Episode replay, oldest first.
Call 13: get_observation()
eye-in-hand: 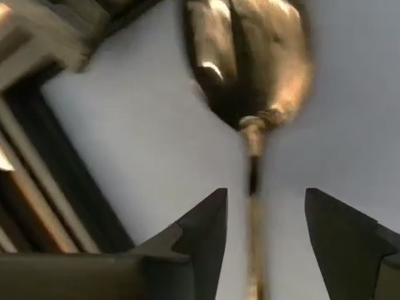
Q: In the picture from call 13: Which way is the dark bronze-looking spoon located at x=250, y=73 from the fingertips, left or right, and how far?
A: 0.7 cm left.
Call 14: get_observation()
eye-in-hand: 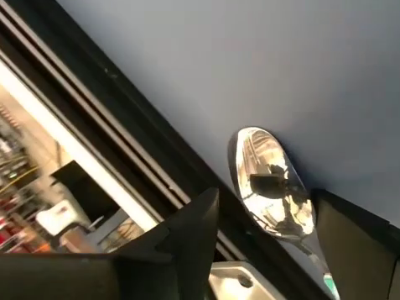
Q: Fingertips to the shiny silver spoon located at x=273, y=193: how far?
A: 0.6 cm.
